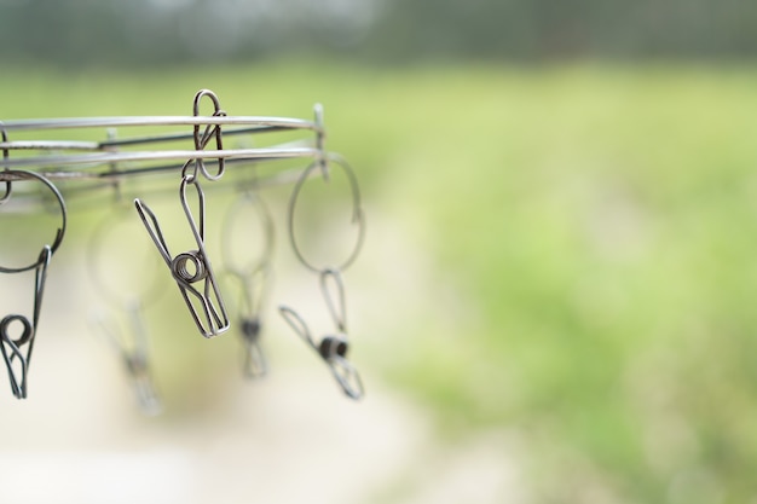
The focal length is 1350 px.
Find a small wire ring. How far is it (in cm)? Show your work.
Location: (354, 214)
Edge pixels: (324, 270), (331, 154)
Span in pixels = √((331 − 324)² + (270 − 154)²) = 116 px
Real span ≈ 4.6 cm
Depth = focal length × real span ÷ span in pixels = 1350 × 4.6 ÷ 116 = 53.5 cm
